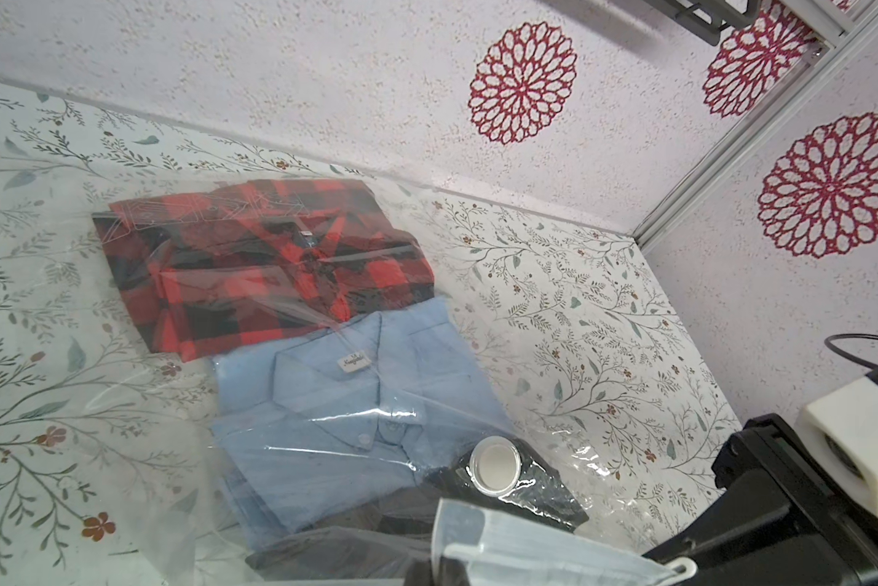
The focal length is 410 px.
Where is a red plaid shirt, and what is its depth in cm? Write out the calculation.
Pixel: (249, 263)
Edge pixels: (118, 289), (391, 226)
Apparent size = √((391 - 118)² + (289 - 226)²) = 280 px
Real size ≈ 29.2 cm
Depth = focal length × real size / apparent size = 410 × 29.2 / 280 = 42.8 cm
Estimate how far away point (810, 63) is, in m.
0.689
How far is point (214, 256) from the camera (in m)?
0.418
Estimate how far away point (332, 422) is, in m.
0.385
